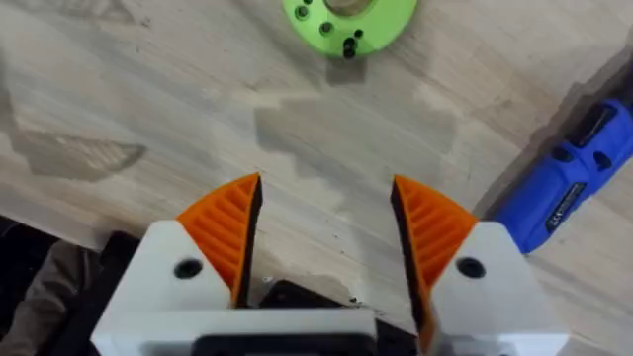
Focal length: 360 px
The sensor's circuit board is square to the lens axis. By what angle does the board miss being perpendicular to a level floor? 59°.
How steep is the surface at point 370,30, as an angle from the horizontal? 1°.
